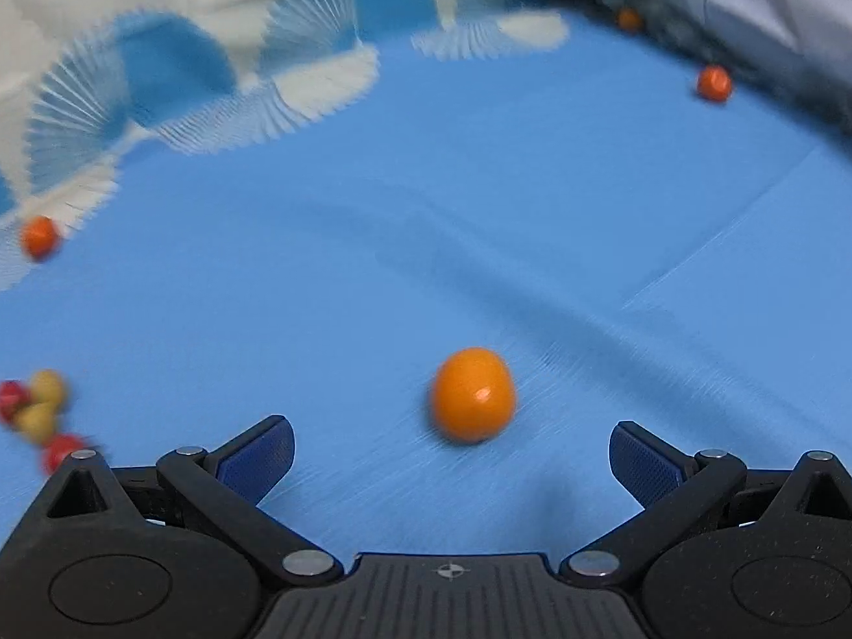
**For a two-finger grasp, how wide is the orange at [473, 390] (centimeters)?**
3.5

